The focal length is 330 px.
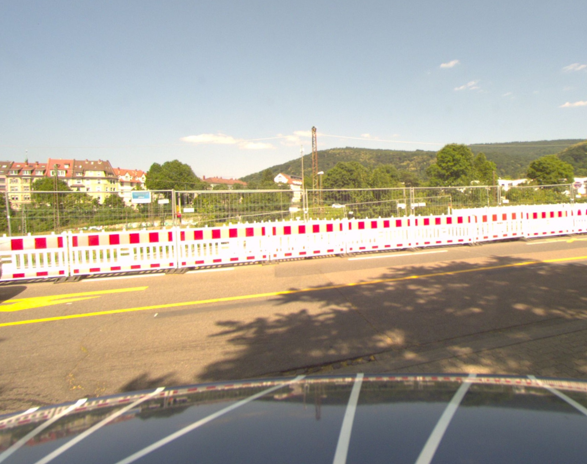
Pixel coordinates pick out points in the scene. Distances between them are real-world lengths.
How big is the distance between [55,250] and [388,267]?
7463 mm

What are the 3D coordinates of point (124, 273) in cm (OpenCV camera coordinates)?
(-368, 90, 865)

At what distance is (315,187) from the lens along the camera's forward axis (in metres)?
36.6

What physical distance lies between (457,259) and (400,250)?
5.74 ft

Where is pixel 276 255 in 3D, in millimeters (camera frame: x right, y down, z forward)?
(-358, 658, 9945)

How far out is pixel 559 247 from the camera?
9463 millimetres

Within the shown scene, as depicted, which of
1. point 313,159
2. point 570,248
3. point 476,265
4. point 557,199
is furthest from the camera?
point 313,159

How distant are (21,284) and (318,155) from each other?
30.7 m

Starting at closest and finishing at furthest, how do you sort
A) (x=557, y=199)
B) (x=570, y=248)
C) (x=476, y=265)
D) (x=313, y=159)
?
(x=476, y=265)
(x=570, y=248)
(x=557, y=199)
(x=313, y=159)

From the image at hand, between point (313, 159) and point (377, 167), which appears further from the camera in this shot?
point (313, 159)

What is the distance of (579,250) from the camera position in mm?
8369

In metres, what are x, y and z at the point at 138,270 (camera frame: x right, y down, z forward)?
(-3.57, 0.88, 9.12)

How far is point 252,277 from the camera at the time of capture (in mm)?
8539

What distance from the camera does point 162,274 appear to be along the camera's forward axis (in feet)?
29.7

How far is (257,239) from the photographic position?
29.6ft

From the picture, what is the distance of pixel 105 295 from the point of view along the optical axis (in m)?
7.97

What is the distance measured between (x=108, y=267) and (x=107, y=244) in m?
2.80

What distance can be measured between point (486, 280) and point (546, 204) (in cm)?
2056

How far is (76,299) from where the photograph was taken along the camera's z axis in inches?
302

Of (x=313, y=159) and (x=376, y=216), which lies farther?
(x=313, y=159)

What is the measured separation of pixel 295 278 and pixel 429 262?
3604 mm

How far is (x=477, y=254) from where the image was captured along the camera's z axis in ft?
30.3

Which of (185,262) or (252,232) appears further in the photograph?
(185,262)
